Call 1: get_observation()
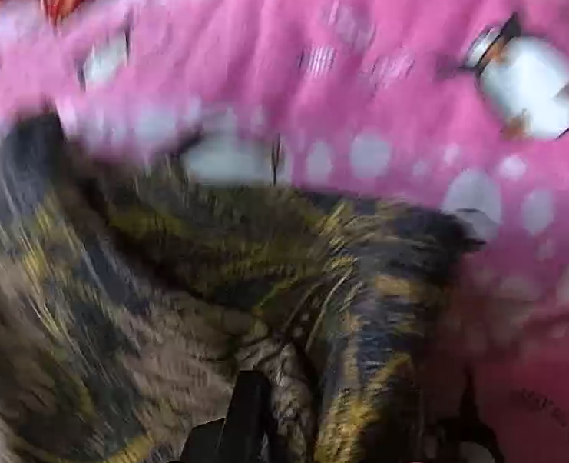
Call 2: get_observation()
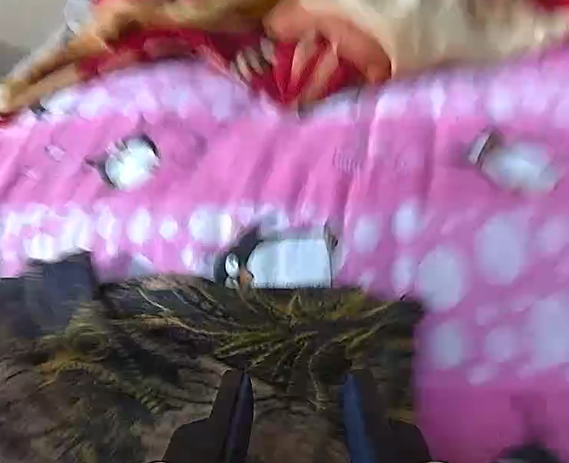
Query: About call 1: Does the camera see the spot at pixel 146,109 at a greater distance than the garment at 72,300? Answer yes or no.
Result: yes
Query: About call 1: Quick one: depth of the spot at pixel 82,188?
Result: roughly 137 millimetres
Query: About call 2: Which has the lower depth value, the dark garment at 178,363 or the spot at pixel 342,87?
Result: the dark garment at 178,363
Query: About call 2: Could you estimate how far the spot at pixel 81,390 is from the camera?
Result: roughly 165 millimetres
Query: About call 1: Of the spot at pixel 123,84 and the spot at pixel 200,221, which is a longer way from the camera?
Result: the spot at pixel 123,84
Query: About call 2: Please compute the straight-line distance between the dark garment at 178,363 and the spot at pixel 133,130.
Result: roughly 151 millimetres
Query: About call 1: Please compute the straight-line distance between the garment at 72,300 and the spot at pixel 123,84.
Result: roughly 110 millimetres
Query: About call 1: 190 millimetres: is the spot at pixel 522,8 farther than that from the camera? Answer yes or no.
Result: no
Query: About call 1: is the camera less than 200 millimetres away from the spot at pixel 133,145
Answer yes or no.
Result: yes
